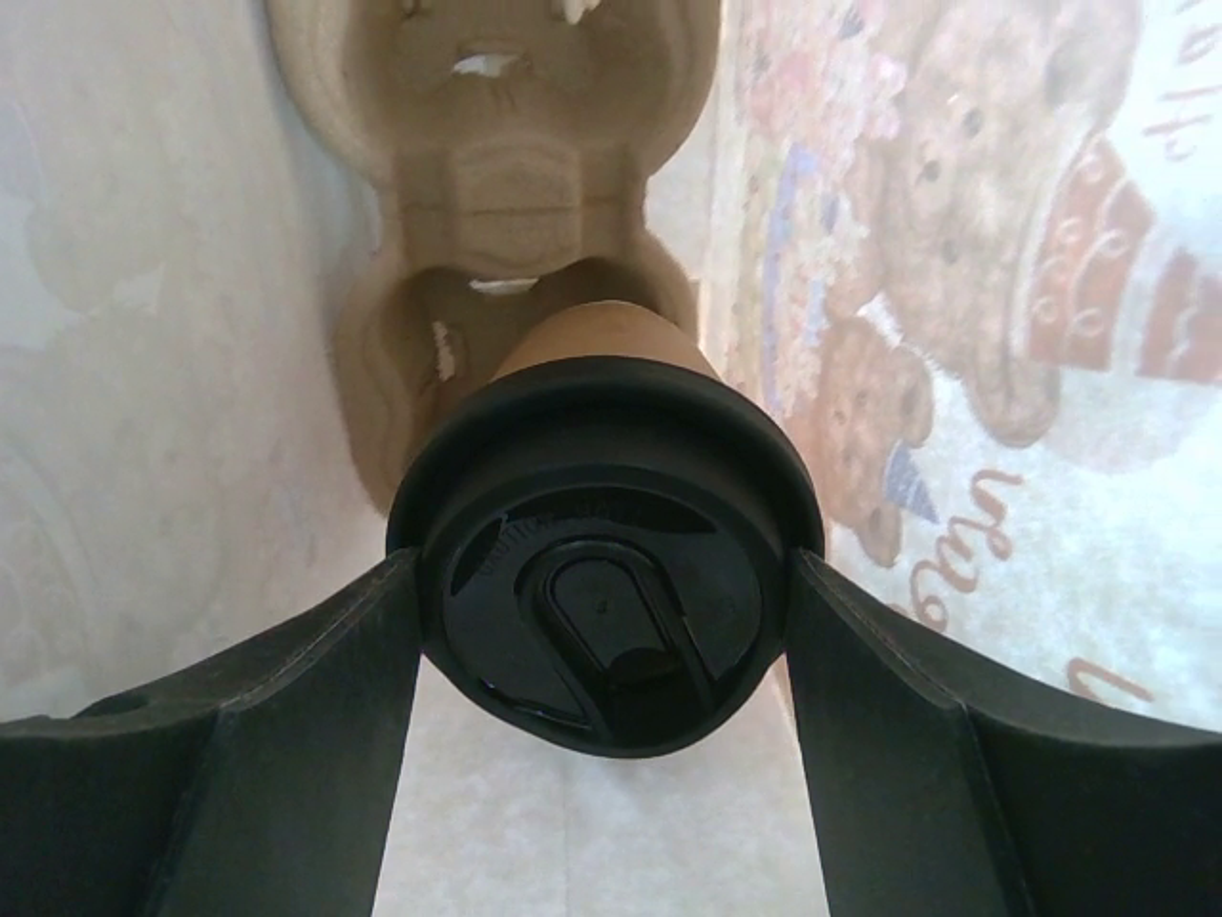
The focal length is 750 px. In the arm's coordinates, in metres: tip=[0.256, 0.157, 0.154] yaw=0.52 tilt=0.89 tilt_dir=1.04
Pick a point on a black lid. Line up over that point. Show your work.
Black lid: pixel (604, 514)
Spot straight below the gripper: (604, 563)
Error right in the image ≈ -0.008 m
Error up in the image ≈ 0.017 m
Image right, in the arm's axes = (cos(yaw), sin(yaw)) = (cos(0.52), sin(0.52)) = (0.868, 0.497)
Image up, in the arm's axes = (-sin(yaw), cos(yaw)) = (-0.497, 0.868)
Move = error right × image right + error up × image up = -0.008 × (0.868, 0.497) + 0.017 × (-0.497, 0.868) = (-0.015, 0.011) m
Goal = tip + move = (0.256, 0.157) + (-0.015, 0.011) = (0.241, 0.168) m
Distance to move = √((-0.015)² + 0.011²) = 0.019 m
Lined up to begin with (within 0.02 m)? 0.019 < 0.02, so yes
